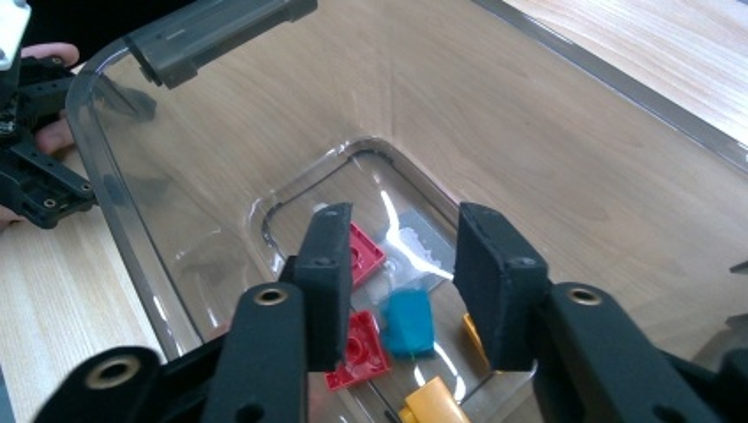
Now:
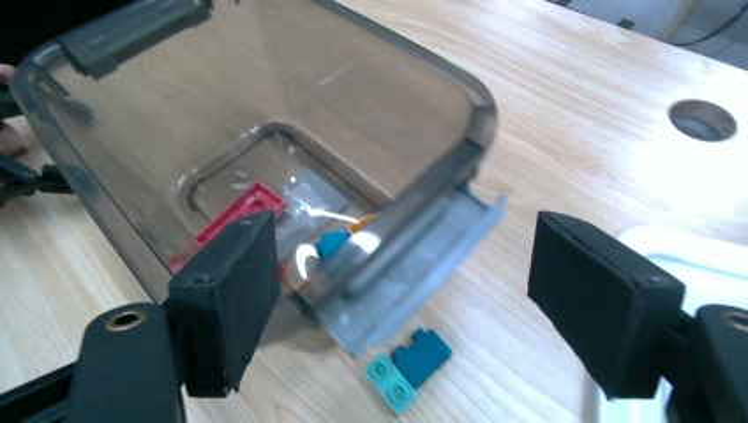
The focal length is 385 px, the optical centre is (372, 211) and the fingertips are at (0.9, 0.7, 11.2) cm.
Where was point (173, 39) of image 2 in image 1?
[266, 33]
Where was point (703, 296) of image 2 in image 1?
out of view
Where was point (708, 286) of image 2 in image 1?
out of view
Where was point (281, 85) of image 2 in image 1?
[384, 92]
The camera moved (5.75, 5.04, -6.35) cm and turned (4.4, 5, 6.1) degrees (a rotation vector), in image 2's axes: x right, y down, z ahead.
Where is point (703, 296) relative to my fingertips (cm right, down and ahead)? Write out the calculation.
Match in image 1: out of view, so can't triangulate
Depth by eye ~ 23.8 cm
Right of the camera ~ 20.6 cm
Down from the camera ~ 5.4 cm
From the fingertips = (right, down, depth) - fingertips = (20.6, 5.4, 23.8) - (0.9, 0.7, 11.2) = (19.7, 4.7, 12.6) cm
Is that point where the fingertips would close? no
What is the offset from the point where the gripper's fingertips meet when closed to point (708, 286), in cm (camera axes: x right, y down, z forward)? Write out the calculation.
Match in image 1: out of view, so can't triangulate
Depth by eye ~ 24.1 cm
Right of the camera ~ 21.2 cm
Down from the camera ~ 4.8 cm
From the fingertips = (right, down, depth) - fingertips = (21.2, 4.8, 24.1) - (0.9, 0.7, 11.2) = (20.3, 4.1, 12.9) cm
Is that point where the fingertips would close? no
